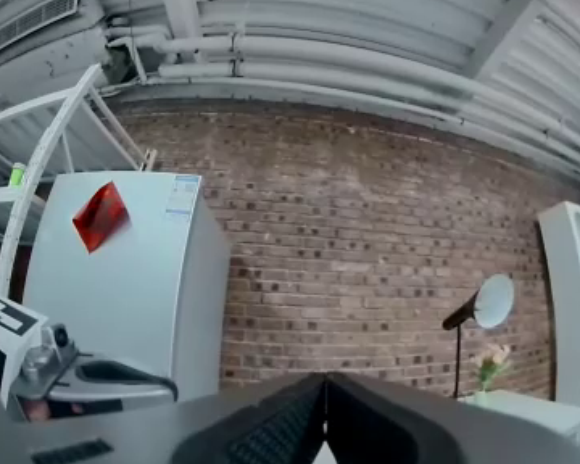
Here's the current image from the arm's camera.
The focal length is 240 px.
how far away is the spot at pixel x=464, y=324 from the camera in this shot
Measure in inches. 43.0 inches
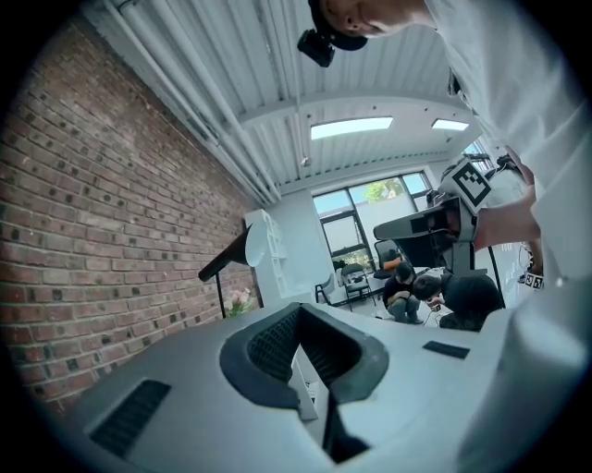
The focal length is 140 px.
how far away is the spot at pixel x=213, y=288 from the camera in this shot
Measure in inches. 37.5 inches
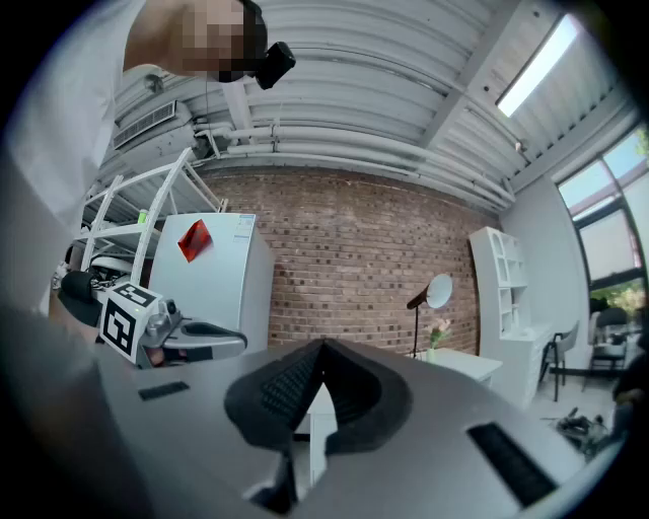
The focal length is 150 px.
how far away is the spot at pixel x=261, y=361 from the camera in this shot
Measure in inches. 2.6 inches
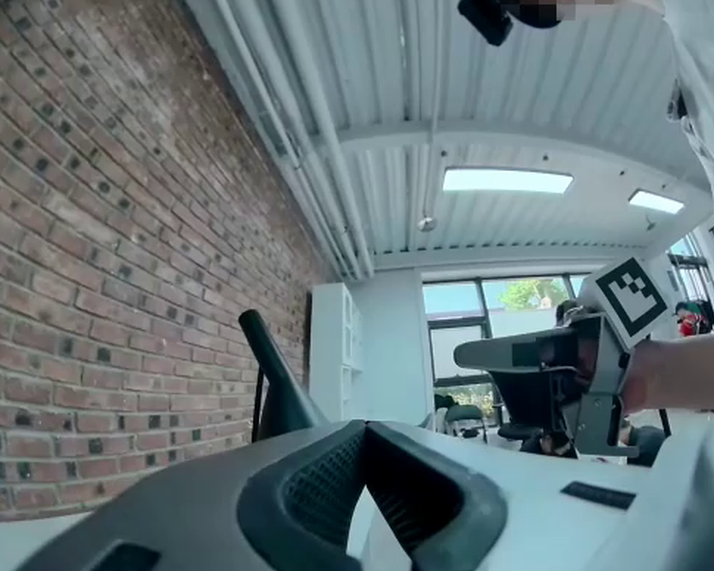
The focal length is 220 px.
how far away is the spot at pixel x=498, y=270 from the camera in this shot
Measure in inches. 122.3 inches
